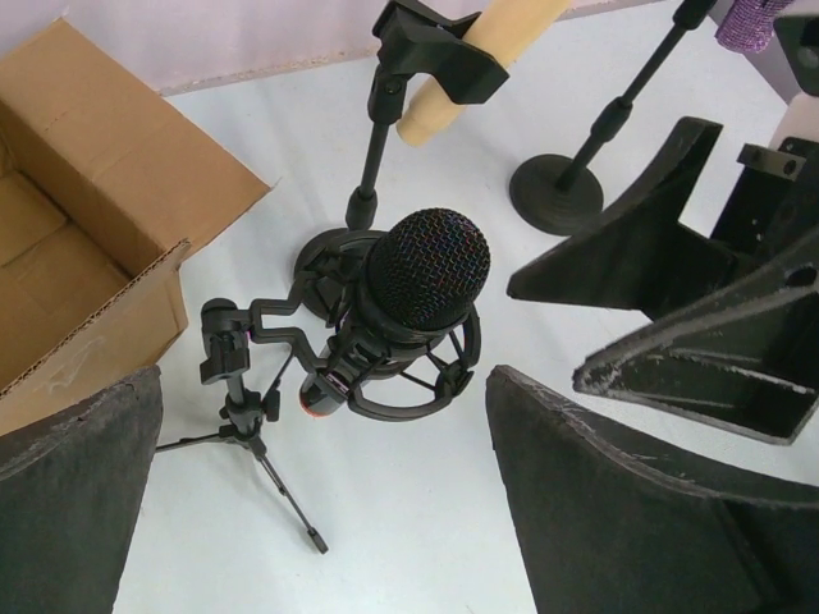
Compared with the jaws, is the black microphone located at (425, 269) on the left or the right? Right.
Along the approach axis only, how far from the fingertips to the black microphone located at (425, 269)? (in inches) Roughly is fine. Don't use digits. Three inches.
